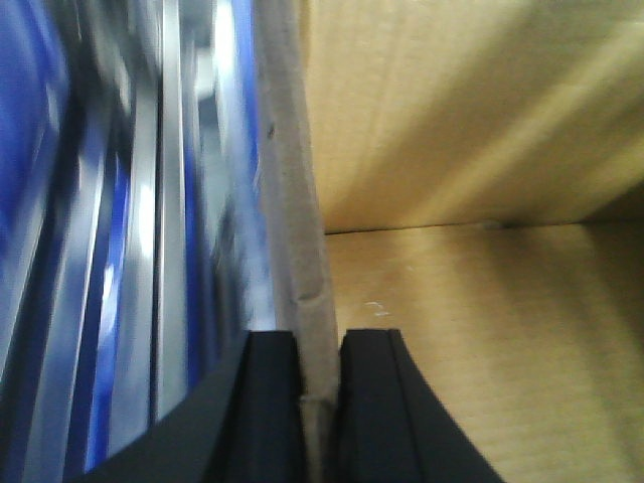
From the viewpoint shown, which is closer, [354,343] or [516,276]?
[354,343]

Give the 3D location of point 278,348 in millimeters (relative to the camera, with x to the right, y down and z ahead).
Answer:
(-6, 24, 91)

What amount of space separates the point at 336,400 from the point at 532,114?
214 millimetres

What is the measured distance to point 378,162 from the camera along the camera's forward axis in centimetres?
26.7

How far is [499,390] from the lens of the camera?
11.09 inches

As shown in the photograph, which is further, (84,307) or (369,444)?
(84,307)

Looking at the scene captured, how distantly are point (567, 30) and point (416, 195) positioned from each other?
11.8cm

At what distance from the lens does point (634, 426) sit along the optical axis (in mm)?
278

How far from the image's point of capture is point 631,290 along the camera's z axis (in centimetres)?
32.8

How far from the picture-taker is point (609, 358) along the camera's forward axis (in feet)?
0.985

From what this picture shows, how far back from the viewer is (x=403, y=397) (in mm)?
78

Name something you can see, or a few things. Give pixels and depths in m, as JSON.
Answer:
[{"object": "carton", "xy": [483, 302], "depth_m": 0.310}]

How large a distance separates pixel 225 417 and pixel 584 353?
292 millimetres

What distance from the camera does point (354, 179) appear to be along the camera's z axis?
0.276 meters

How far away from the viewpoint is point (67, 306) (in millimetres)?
386

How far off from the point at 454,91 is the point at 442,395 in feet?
0.535

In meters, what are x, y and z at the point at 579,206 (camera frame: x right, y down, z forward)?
(0.180, -0.008, 0.335)

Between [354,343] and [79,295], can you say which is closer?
[354,343]
